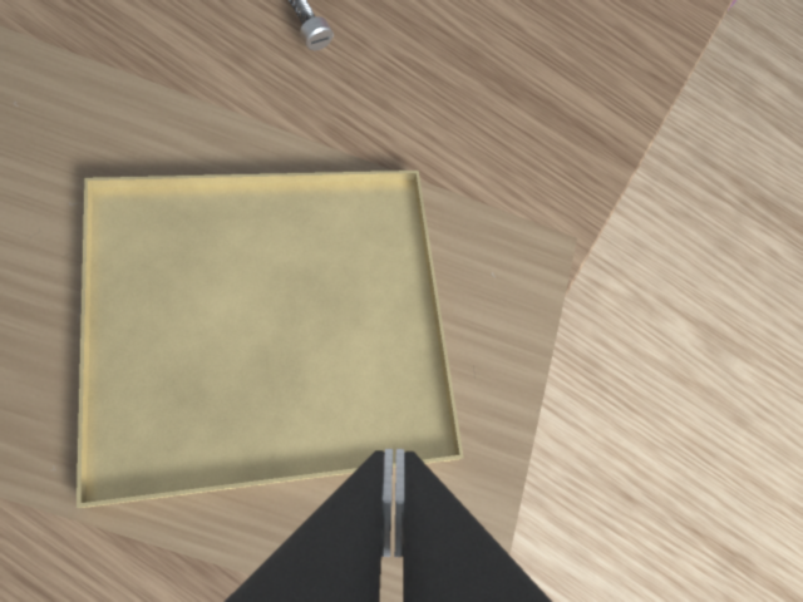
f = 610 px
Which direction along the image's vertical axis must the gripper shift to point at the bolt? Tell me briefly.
Needs to go up.
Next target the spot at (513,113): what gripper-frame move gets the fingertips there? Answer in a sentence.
The fingertips need to go 3.6 inches right, 1.8 inches up and 15.9 inches forward.
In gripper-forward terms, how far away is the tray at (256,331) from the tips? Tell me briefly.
Estimated 9.9 inches.
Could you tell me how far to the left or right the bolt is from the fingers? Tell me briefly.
2.5 inches left, approximately.
